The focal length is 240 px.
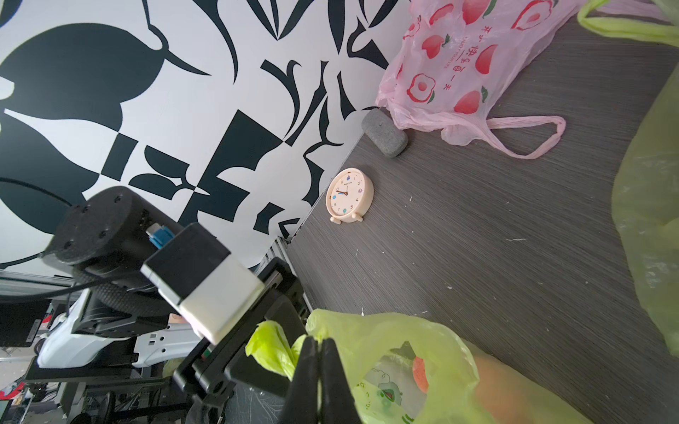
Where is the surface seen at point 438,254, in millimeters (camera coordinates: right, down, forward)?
(196, 67, 417)

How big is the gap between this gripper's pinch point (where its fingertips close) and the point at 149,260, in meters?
0.087

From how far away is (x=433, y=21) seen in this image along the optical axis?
482 mm

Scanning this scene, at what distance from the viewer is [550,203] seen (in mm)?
332

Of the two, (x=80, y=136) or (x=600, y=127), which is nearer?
(x=600, y=127)

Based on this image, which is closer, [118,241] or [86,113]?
[118,241]

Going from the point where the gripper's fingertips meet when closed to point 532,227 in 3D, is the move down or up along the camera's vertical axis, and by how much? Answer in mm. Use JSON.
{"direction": "up", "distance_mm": 33}

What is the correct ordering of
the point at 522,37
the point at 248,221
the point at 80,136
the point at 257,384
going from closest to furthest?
the point at 257,384, the point at 522,37, the point at 80,136, the point at 248,221

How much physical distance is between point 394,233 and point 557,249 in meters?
0.243

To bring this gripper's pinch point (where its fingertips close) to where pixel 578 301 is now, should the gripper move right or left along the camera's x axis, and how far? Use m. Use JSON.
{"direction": "right", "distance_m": 0.304}

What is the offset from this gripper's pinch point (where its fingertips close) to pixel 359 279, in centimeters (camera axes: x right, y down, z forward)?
(7.0, 8.2, 42.1)

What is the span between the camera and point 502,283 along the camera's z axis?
13.52 inches

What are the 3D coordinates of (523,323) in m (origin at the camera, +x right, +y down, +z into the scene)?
(0.262, 0.136, 0.315)

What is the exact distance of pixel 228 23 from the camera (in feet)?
1.517

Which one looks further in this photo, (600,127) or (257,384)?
(600,127)

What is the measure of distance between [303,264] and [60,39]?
60.0 centimetres

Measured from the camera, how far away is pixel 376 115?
1.899 feet

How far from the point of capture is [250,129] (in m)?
0.579

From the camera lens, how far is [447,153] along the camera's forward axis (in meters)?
0.460

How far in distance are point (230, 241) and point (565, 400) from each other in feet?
2.356

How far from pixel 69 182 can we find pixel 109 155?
87 mm

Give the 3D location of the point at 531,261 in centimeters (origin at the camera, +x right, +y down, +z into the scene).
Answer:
(28.3, 6.2, 32.8)

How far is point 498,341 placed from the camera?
32.8 centimetres

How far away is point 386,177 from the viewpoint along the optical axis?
548 millimetres

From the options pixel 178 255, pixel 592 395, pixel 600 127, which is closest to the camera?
pixel 178 255

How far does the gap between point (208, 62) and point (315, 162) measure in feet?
1.104

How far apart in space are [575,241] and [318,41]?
1.921 ft
